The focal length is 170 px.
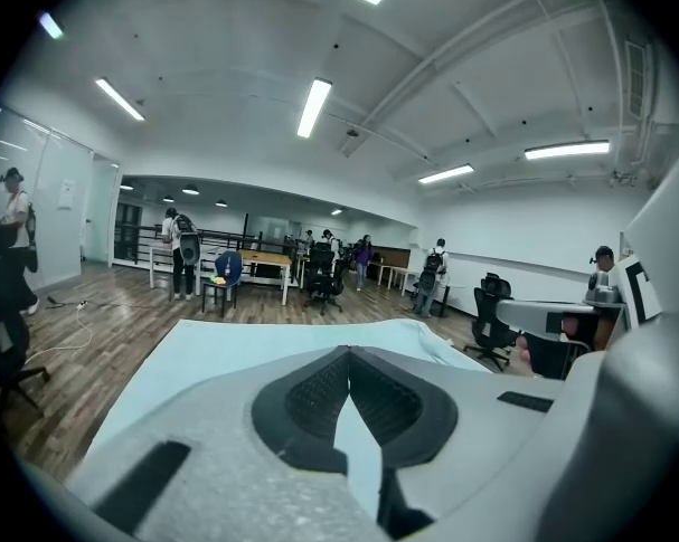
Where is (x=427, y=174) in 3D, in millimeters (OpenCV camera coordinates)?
(2010, -2199, 3259)

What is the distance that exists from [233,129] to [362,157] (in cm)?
299.9

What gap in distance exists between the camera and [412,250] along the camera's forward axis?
5.181m

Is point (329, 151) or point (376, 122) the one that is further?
point (329, 151)

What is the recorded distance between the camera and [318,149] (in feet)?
10.926

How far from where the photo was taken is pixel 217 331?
56.1 centimetres

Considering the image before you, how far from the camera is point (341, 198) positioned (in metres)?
3.830

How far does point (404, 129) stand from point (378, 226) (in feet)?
12.159

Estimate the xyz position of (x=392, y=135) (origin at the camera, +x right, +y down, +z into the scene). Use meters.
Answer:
(0.973, -2.556, 2.575)

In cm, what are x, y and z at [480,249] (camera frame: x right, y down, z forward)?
(321.0, -46.3, 315.5)

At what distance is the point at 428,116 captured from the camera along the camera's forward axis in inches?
73.33

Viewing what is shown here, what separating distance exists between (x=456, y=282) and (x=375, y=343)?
4164mm

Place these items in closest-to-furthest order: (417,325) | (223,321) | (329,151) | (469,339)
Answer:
(417,325)
(223,321)
(469,339)
(329,151)

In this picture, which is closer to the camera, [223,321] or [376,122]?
[223,321]

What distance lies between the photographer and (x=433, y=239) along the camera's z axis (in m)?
4.373

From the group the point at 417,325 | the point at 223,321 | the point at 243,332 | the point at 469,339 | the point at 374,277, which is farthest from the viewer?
the point at 374,277

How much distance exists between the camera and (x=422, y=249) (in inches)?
189.58

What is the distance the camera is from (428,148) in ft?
8.573

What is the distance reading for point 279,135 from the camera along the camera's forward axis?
2972 millimetres

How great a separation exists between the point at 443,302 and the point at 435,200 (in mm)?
2895

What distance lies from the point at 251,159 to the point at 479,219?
5.247m

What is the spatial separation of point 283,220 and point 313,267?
8.420 ft
